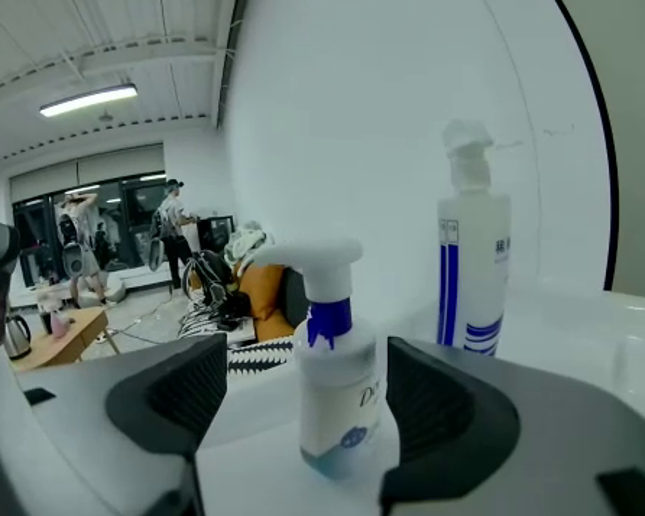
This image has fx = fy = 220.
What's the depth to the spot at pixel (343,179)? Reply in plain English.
Along the camera's viewing axis, the spot at pixel (343,179) is 61.7 centimetres out.
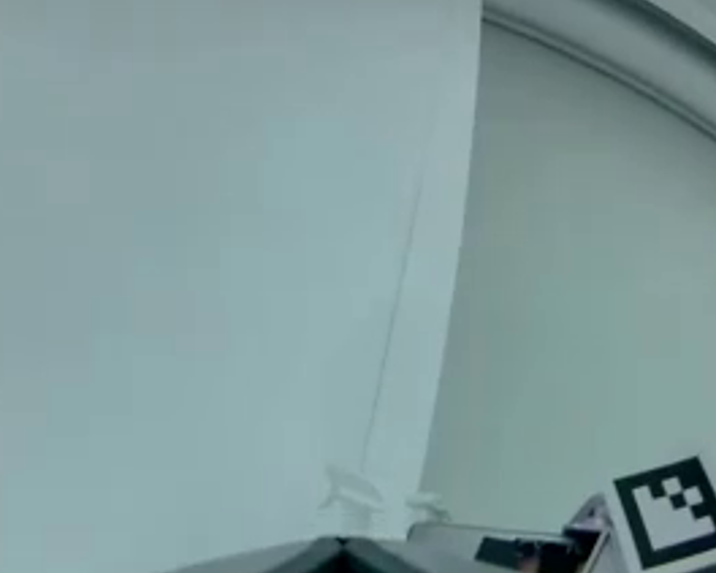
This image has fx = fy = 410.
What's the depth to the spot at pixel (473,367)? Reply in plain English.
Along the camera's viewing axis, the spot at pixel (473,367) is 84.9 centimetres out.
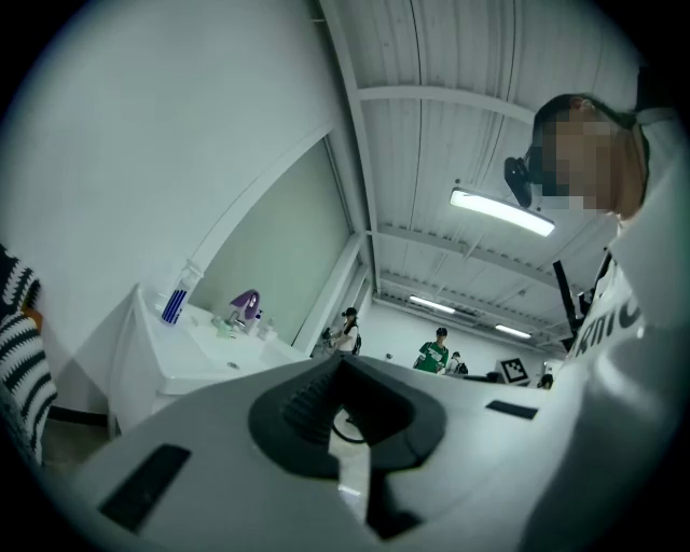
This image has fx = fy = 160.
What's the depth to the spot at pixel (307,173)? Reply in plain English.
Along the camera's viewing axis, the spot at pixel (307,173) is 130.3 centimetres out.
